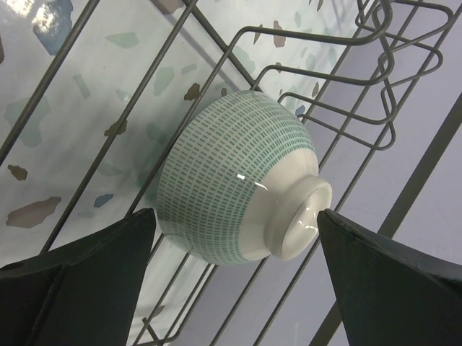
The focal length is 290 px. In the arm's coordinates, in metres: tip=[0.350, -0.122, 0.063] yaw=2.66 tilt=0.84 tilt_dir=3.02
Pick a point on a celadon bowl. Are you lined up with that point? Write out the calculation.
Celadon bowl: at (231, 184)
Spot straight below the gripper: (234, 211)
Offset right in the image ≈ -0.003 m
Offset up in the image ≈ 0.020 m
Image right, in the arm's axes = (cos(yaw), sin(yaw)) = (cos(2.66), sin(2.66)) = (-0.886, 0.463)
Image up, in the arm's axes = (-sin(yaw), cos(yaw)) = (-0.463, -0.886)
Move = offset right × image right + offset up × image up = -0.003 × (-0.886, 0.463) + 0.020 × (-0.463, -0.886) = (-0.007, -0.019) m
New position = tip + move = (0.350, -0.122) + (-0.007, -0.019) = (0.343, -0.141) m
Distance to move = √((-0.007)² + (-0.019)²) = 0.02025 m
Lined up (within 0.02 m)? 0.02025 ≥ 0.02, so no
